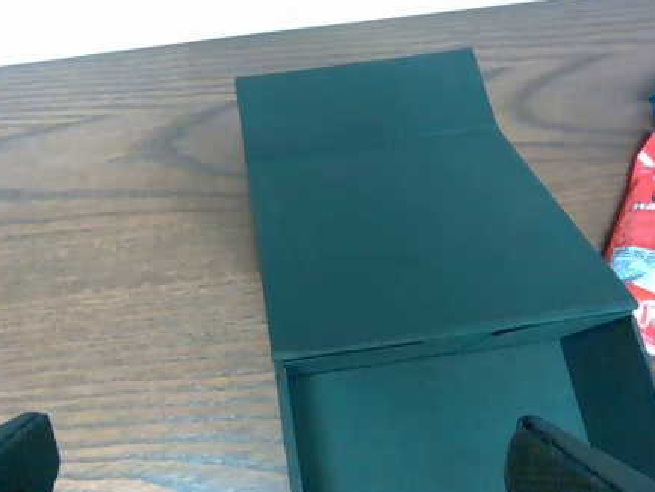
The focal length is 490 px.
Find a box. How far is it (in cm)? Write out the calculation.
Pixel: (450, 303)
Edges: (268, 322), (612, 274)
Span in the image = √((612 - 268)² + (322 - 274)²) = 347 px
Real span ≈ 19.8 cm
Distance from the camera = focal length · real span / span in the image = 490 · 19.8 / 347 = 28.0 cm
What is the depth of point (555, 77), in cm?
40.3
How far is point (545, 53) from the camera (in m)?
0.41
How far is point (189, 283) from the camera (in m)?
0.36
